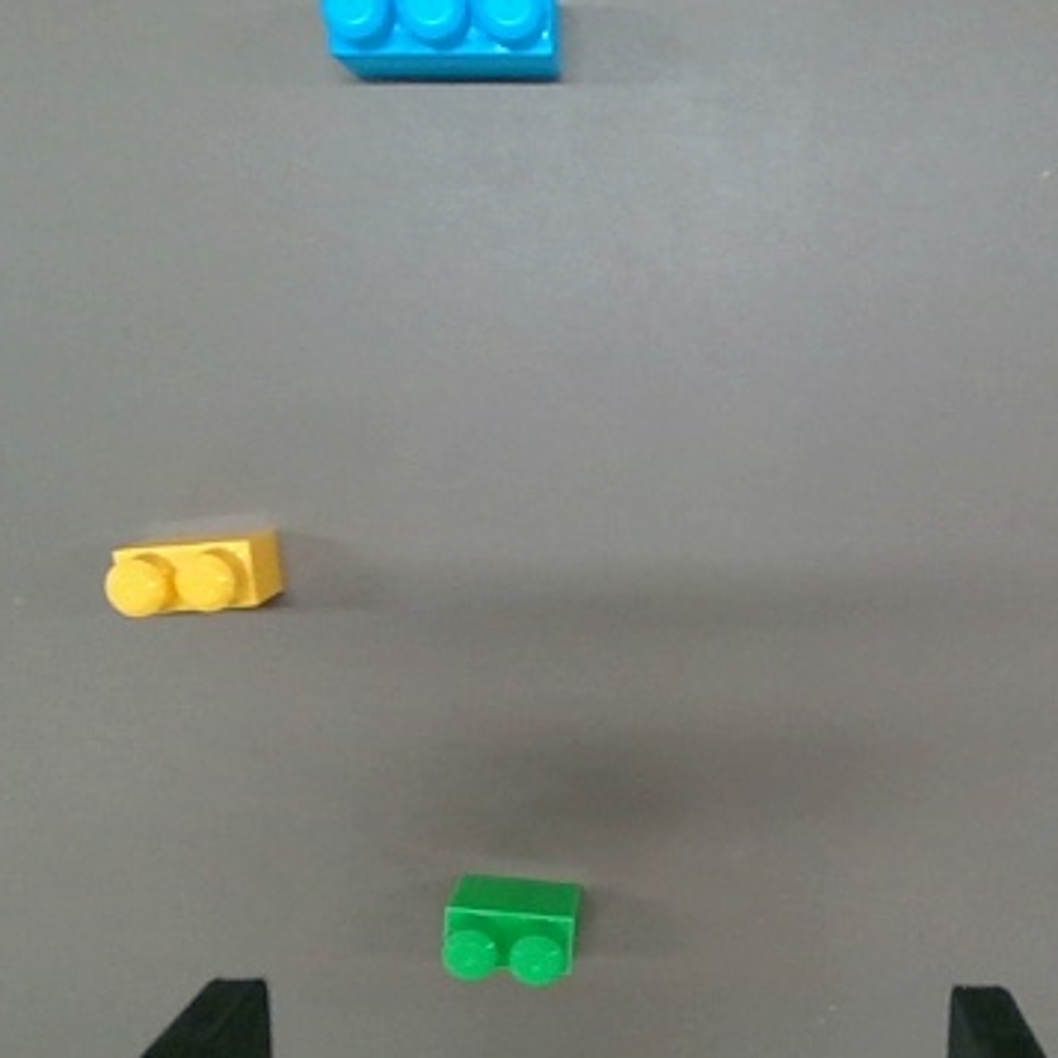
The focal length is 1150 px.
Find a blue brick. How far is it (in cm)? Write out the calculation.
Location: (431, 22)
Edge pixels: (327, 23), (555, 23)
Span in pixels = 555 - 327 = 228 px
Physical span ≈ 9.4 cm
Depth = focal length × physical span / span in pixels = 1150 × 9.4 / 228 = 47.4 cm
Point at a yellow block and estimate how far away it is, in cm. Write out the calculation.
Location: (188, 576)
Edge pixels: (190, 541), (197, 612)
Span in pixels = √((197 - 190)² + (612 - 541)²) = 71 px
Physical span ≈ 3.3 cm
Depth = focal length × physical span / span in pixels = 1150 × 3.3 / 71 = 53.5 cm
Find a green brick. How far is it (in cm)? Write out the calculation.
Location: (517, 926)
Edge pixels: (444, 924), (577, 935)
Span in pixels = √((577 - 444)² + (935 - 924)²) = 133 px
Physical span ≈ 6.4 cm
Depth = focal length × physical span / span in pixels = 1150 × 6.4 / 133 = 55.3 cm
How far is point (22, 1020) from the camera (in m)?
0.607
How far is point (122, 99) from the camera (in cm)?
51.9
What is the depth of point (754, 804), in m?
0.590
